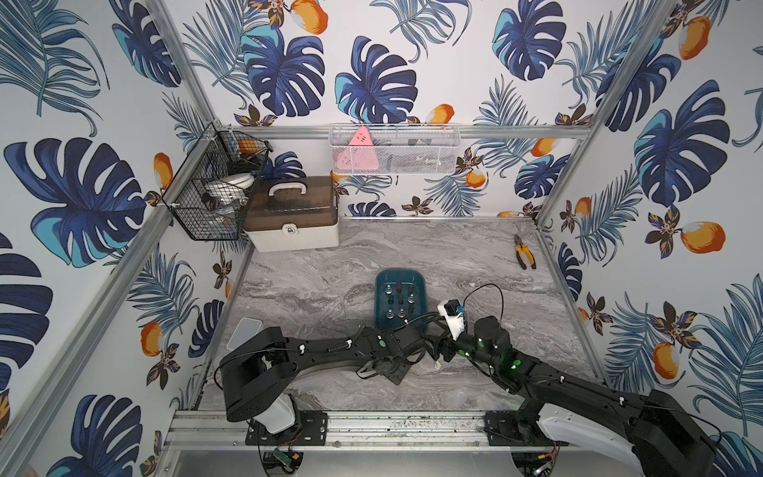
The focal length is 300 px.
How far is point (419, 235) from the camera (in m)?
1.199
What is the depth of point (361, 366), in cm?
56.9
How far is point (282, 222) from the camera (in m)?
1.011
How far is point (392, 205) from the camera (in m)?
1.243
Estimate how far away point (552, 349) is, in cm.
89.9
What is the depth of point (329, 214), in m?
1.026
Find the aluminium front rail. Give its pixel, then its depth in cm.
(446, 430), 77.2 cm
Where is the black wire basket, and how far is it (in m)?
(208, 194), 0.860 m
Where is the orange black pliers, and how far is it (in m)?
(521, 249), 1.132 m
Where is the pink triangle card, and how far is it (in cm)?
(361, 149), 94.2 cm
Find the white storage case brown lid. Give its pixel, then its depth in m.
(289, 213), 1.041 m
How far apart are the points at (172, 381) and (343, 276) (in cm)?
55.5
